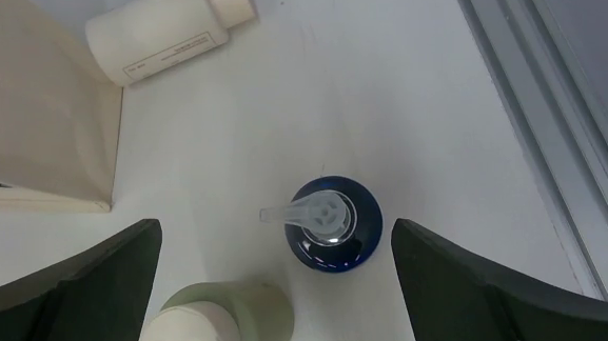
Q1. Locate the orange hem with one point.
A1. not visible

